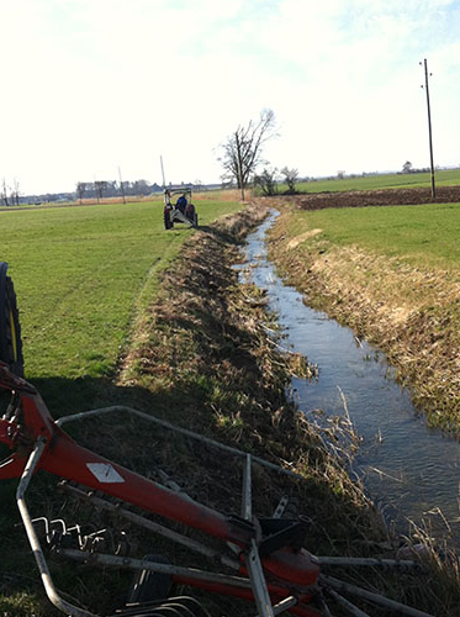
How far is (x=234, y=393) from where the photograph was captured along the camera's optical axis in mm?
9321

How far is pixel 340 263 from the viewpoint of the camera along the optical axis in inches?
817

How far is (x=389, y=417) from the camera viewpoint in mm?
9333

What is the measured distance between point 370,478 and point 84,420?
11.6 ft

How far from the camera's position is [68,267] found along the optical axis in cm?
2271

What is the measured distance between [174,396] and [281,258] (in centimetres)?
1950

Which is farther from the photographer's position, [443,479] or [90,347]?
[90,347]

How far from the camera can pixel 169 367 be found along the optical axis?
9.58 metres

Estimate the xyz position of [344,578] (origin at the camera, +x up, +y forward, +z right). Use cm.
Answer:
(-235, 519, 100)

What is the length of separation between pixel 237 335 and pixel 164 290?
3.36m

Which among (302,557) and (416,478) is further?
(416,478)

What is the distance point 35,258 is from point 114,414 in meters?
20.6

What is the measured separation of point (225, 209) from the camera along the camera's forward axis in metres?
56.9

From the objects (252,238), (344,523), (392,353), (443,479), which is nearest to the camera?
(344,523)

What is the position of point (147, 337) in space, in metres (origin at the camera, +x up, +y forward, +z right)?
(-0.53, 11.01, -1.51)

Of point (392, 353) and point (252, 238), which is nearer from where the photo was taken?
point (392, 353)

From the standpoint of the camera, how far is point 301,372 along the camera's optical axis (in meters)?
11.5

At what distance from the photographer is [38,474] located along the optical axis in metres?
5.73

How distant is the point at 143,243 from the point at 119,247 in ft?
4.55

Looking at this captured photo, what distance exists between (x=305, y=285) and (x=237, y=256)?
8.84m

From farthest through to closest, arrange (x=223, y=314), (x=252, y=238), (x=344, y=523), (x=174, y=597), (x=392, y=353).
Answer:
(x=252, y=238) → (x=223, y=314) → (x=392, y=353) → (x=344, y=523) → (x=174, y=597)

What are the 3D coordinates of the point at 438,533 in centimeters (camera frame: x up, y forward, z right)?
(-228, 611, 211)

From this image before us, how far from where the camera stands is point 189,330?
12138 millimetres
